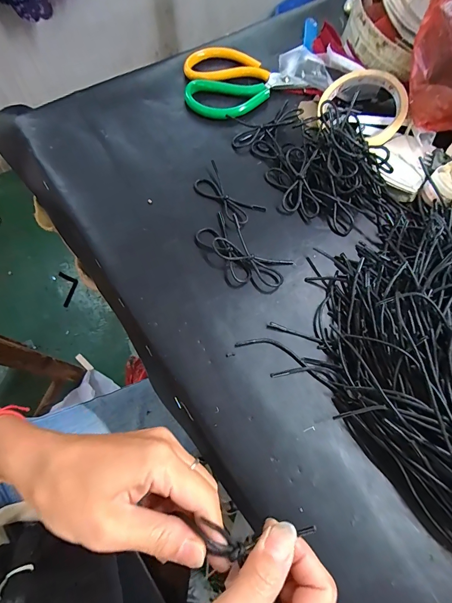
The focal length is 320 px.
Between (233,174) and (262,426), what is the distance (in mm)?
258

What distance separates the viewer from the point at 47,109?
0.359 m

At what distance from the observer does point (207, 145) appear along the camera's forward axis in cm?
36.1

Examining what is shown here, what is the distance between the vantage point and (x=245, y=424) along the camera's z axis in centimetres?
26.3

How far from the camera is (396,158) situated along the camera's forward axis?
341 mm

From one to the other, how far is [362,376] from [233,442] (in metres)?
0.120

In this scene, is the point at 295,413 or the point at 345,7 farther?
the point at 345,7

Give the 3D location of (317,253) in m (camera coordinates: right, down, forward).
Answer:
(0.092, -0.048, 0.319)

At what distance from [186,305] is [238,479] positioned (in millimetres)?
150

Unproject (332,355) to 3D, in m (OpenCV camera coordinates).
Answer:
(0.097, 0.049, 0.290)

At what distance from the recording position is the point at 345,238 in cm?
32.6

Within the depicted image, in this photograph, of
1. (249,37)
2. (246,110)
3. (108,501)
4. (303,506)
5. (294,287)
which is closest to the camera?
(108,501)

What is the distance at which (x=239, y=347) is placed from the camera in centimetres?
28.3

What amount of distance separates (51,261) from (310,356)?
103.8 centimetres

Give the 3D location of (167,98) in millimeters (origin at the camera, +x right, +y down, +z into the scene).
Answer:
(-68, -237, 372)

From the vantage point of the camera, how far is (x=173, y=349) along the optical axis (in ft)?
0.929

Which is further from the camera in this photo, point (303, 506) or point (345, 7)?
point (345, 7)

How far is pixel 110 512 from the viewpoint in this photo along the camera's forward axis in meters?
0.167

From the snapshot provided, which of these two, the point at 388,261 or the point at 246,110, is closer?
the point at 388,261

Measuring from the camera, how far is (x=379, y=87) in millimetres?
363

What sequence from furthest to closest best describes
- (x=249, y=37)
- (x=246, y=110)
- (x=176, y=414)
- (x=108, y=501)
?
1. (x=249, y=37)
2. (x=246, y=110)
3. (x=176, y=414)
4. (x=108, y=501)

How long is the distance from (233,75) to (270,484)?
442 mm

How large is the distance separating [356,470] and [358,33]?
46.4 cm
